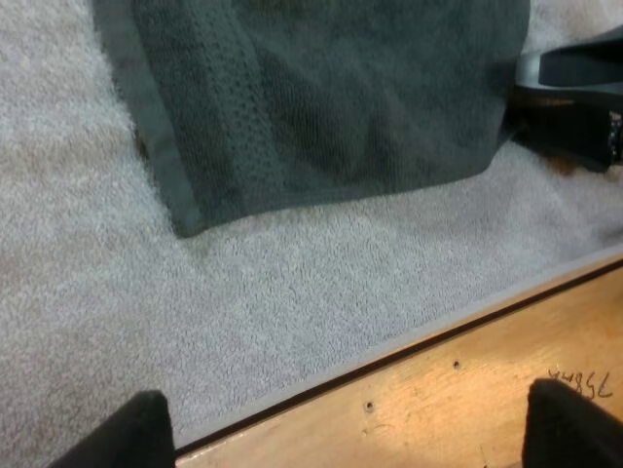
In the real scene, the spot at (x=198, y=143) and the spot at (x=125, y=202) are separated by two inches, point to point.
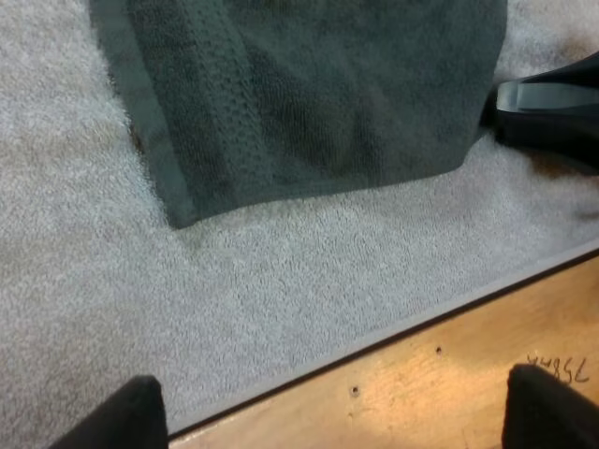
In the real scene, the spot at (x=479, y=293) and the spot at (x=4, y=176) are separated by eleven inches, point to point.
